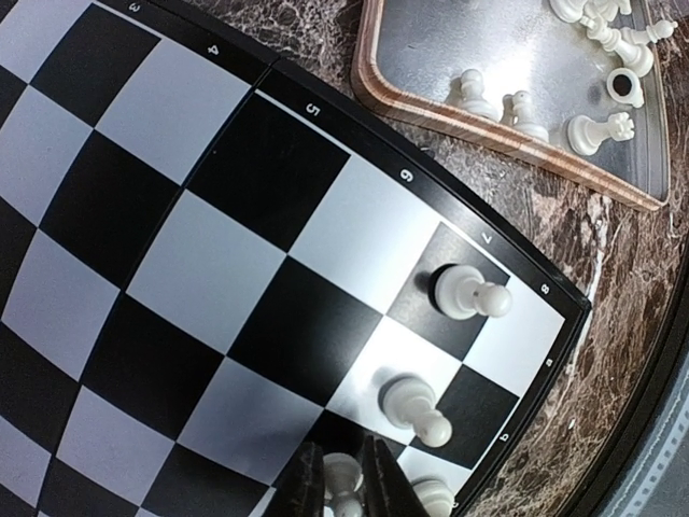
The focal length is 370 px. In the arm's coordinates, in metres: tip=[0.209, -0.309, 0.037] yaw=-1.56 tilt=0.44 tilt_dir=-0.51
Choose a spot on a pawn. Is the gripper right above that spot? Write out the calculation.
Pawn: at (345, 494)
Where the gripper would land: (337, 442)
Offset right in the image ≈ -0.003 m
Offset up in the image ≈ -0.006 m
Image right, in the arm's axes = (cos(yaw), sin(yaw)) = (cos(-1.56), sin(-1.56)) = (0.011, -1.000)
Image up, in the arm's axes = (-sin(yaw), cos(yaw)) = (1.000, 0.011)
Move = offset right · image right + offset up · image up = -0.003 · (0.011, -1.000) + (-0.006) · (1.000, 0.011) = (-0.006, 0.003) m
Target = tip + move = (0.209, -0.309) + (-0.006, 0.003) = (0.203, -0.306) m
Distance to move = √((-0.006)² + 0.003²) = 0.007 m
Lined up (within 0.02 m)? 0.007 < 0.02, so yes
